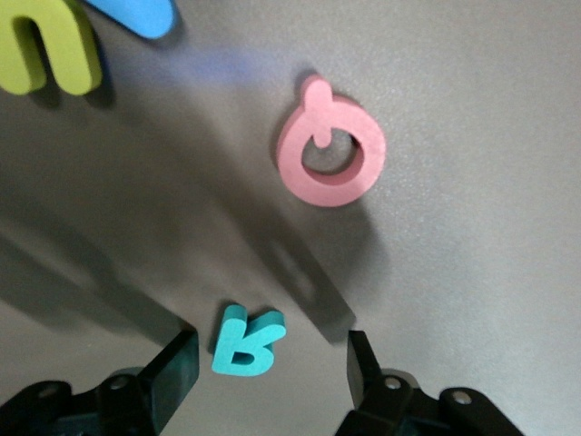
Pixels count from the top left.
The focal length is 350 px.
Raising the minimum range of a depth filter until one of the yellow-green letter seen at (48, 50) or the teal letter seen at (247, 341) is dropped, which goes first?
the yellow-green letter
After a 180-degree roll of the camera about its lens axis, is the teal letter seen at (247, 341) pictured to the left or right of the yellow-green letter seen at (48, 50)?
left
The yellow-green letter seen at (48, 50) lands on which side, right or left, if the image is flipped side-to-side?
right
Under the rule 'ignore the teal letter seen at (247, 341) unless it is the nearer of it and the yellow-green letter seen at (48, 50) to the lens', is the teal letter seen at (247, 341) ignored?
yes
